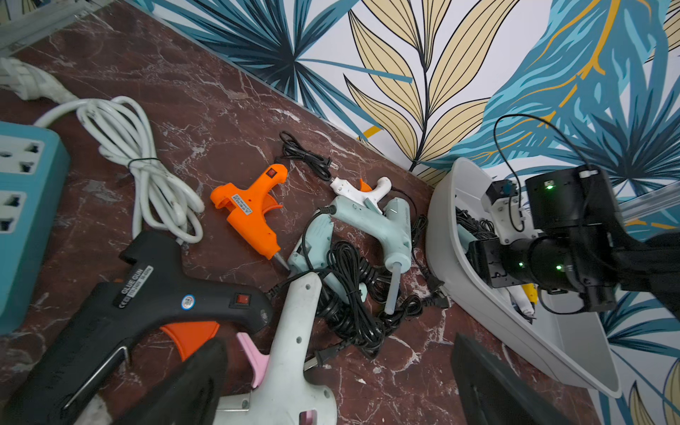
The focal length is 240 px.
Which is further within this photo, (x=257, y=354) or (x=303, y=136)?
(x=303, y=136)

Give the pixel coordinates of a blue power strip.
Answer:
(26, 220)

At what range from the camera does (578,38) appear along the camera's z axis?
0.39 metres

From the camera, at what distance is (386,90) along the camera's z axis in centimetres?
47.1

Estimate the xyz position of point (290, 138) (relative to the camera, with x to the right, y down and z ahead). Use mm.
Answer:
(-86, -120, 418)

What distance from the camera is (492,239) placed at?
37.0 centimetres

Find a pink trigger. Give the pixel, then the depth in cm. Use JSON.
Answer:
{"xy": [258, 362], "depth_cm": 22.3}

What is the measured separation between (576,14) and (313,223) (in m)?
0.50

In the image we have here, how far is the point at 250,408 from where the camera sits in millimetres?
195

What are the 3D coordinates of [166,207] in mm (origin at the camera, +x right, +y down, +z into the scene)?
(-176, -4, 242)

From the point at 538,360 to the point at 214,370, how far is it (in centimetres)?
59.3

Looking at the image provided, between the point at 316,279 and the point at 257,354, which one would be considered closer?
the point at 257,354

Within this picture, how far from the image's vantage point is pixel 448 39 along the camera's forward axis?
39.9cm

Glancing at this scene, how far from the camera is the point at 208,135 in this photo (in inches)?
13.19

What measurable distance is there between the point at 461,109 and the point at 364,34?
24.0cm

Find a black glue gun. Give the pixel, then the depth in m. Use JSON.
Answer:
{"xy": [154, 294], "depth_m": 0.199}

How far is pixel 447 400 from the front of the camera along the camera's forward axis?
0.34 metres

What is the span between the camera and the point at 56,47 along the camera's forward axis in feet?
0.93

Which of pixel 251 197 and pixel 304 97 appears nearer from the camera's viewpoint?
pixel 251 197

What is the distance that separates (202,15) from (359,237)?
1.443 feet

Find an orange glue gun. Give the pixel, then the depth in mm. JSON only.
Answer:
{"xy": [250, 213], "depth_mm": 289}
